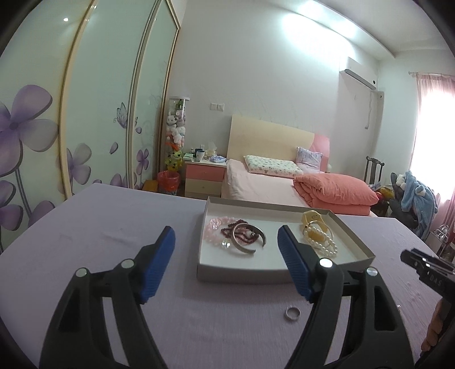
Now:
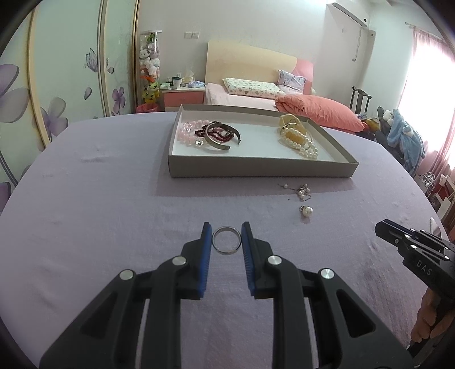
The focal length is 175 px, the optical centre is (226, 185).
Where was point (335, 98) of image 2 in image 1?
[350, 172]
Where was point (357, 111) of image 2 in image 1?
[371, 181]
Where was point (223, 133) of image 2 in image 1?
[248, 234]
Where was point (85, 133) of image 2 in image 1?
[108, 202]
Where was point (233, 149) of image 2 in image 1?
[257, 253]
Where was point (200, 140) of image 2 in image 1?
[227, 242]
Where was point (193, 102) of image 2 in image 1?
[214, 178]
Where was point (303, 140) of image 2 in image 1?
[324, 238]
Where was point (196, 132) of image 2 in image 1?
[222, 231]
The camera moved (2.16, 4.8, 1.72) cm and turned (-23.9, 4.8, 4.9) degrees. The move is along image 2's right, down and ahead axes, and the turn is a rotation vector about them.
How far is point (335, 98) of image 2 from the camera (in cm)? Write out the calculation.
In image 1: (350, 172)
Lens distortion: too large to triangulate
Estimated depth ≈ 225.7 cm
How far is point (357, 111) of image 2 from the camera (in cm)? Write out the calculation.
In image 1: (371, 181)
Lens distortion: too large to triangulate
Estimated depth ≈ 194.6 cm
